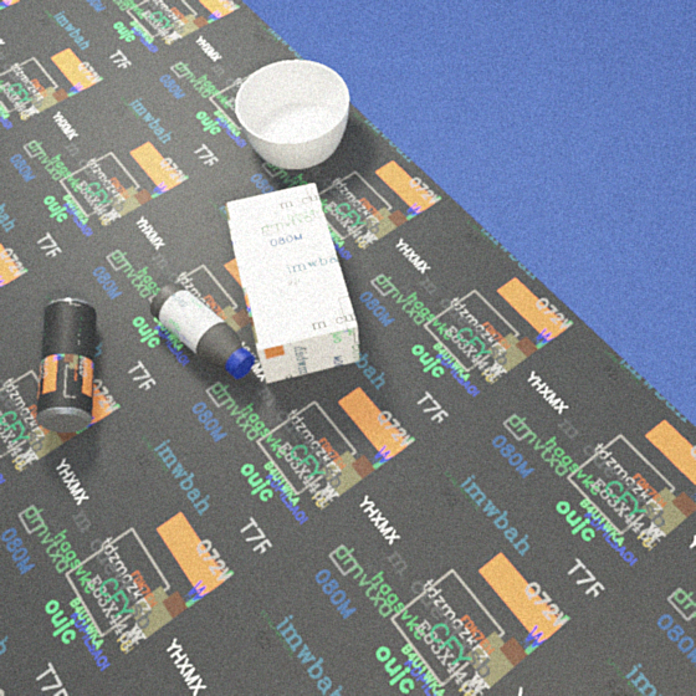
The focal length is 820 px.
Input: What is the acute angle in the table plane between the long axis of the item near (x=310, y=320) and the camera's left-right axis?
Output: 76 deg
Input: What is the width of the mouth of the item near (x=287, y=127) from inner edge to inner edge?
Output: 13.0 centimeters
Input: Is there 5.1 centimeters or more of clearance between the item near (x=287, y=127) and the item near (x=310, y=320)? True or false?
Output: True
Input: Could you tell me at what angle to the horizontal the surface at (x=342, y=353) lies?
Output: 90 deg
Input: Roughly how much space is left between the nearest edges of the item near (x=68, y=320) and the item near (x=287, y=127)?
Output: 26.9 centimeters
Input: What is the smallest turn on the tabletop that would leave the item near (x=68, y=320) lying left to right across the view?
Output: 84 deg
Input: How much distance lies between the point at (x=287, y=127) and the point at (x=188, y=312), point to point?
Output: 30.8 centimeters
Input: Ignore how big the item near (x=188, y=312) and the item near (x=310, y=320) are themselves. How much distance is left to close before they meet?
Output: 0.5 centimeters
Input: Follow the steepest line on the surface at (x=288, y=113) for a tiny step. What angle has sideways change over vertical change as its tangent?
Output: 90 deg
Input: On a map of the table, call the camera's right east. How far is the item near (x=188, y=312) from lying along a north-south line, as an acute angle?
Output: 42 deg
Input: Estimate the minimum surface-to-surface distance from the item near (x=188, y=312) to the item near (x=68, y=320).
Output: 5.8 centimeters
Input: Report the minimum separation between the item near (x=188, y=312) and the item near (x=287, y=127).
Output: 19.7 centimeters
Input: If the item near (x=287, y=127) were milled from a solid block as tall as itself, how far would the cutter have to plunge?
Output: 5.6 centimeters
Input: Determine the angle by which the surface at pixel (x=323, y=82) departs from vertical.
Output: 9 deg
